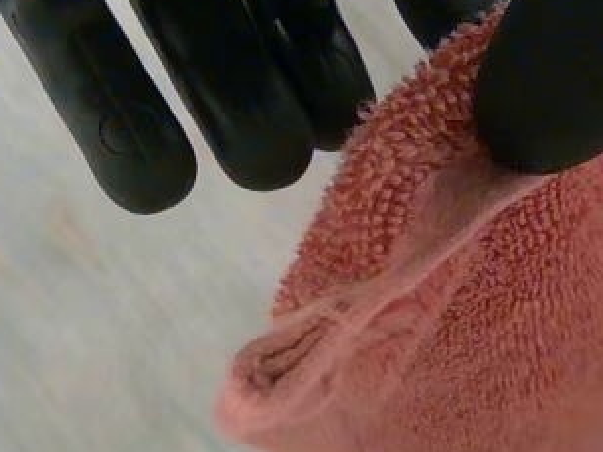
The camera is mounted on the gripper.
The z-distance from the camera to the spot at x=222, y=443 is 55.2 centimetres.
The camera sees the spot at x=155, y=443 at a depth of 54.8 centimetres.
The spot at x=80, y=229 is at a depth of 56.5 centimetres.
